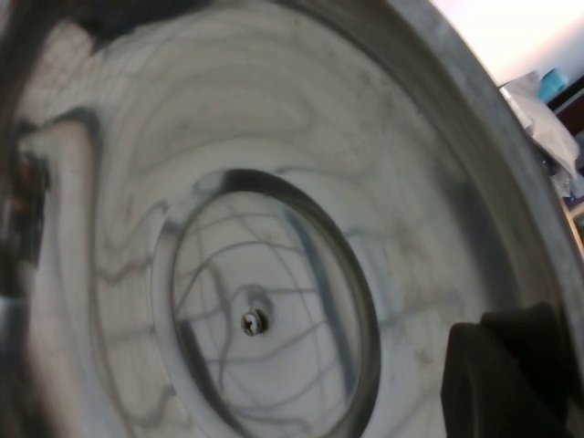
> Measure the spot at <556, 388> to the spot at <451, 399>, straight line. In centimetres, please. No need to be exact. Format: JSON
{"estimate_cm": 2}
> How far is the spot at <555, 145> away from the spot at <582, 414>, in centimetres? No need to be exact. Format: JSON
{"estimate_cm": 161}
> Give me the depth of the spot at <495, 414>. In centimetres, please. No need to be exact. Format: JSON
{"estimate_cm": 8}
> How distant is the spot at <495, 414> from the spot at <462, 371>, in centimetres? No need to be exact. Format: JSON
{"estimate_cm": 2}
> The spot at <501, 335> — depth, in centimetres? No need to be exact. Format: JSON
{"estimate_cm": 11}
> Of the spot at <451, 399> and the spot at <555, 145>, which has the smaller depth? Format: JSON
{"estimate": "spot at <451, 399>"}
